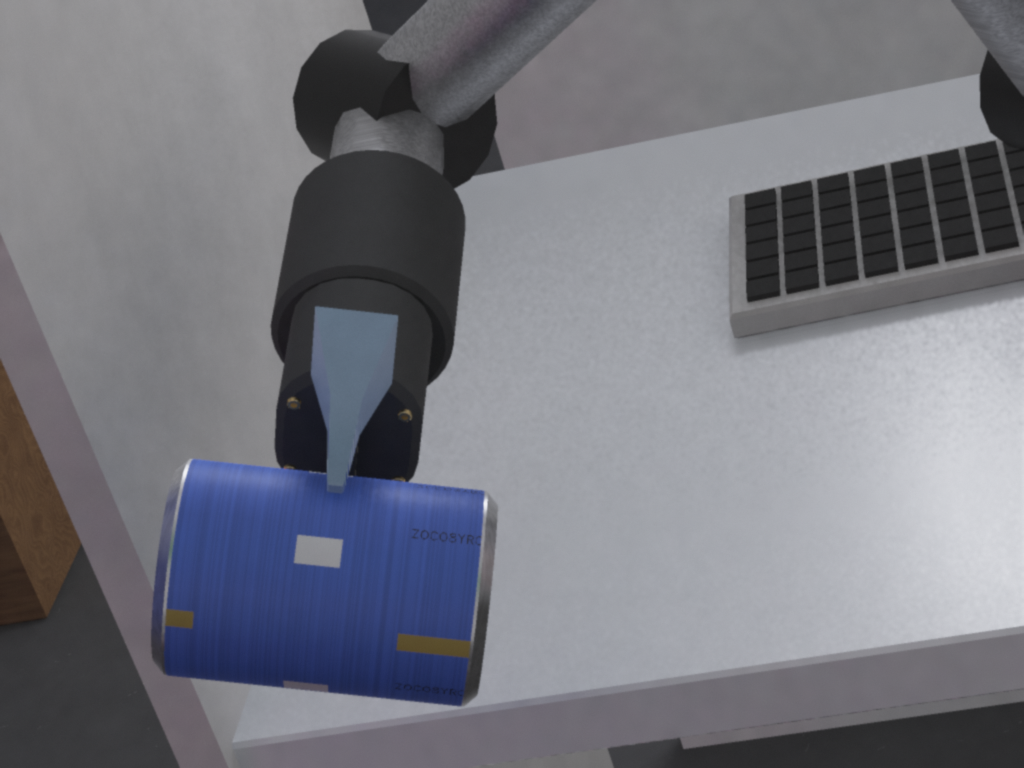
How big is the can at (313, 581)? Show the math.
Real size ≈ 10.9 cm
Opposite edges: (157, 564), (489, 600)
Apparent size = √((489 - 157)² + (600 - 564)²) = 334 px
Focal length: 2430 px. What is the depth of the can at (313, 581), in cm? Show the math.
Depth = focal length × real size / apparent size = 2430 × 10.9 / 334 = 79.3 cm
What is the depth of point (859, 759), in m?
1.922
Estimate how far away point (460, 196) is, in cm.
139.6
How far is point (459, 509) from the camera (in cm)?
81.2
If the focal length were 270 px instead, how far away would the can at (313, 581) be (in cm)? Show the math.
Depth = focal length × real size / apparent size = 270 × 10.9 / 334 = 8.8 cm
